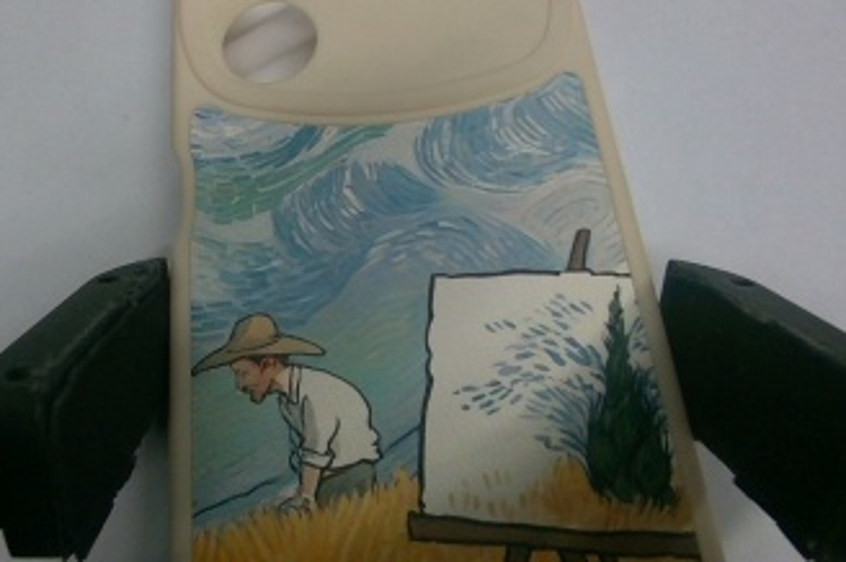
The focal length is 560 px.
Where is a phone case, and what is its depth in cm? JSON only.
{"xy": [426, 406], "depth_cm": 7.8}
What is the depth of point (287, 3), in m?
0.106
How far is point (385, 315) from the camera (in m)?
0.083
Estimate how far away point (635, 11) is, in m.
0.128
